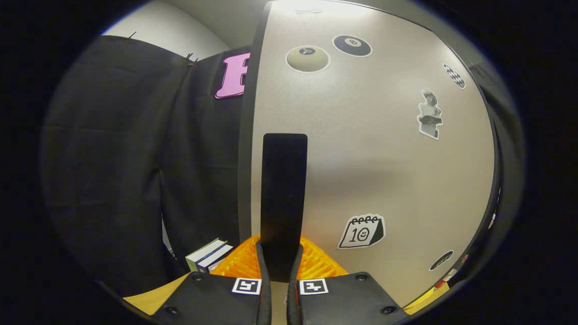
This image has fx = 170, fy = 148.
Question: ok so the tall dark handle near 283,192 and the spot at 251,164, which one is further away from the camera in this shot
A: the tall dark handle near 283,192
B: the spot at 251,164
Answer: B: the spot at 251,164

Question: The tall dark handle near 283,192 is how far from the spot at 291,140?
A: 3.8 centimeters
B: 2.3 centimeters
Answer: A: 3.8 centimeters

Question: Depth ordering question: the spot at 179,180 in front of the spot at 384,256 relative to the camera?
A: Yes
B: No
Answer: B: No

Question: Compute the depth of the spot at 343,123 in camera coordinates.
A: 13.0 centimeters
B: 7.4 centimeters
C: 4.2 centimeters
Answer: A: 13.0 centimeters

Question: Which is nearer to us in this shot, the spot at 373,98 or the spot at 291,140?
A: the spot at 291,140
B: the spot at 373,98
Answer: A: the spot at 291,140

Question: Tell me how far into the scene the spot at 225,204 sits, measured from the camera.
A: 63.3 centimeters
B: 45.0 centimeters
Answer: A: 63.3 centimeters

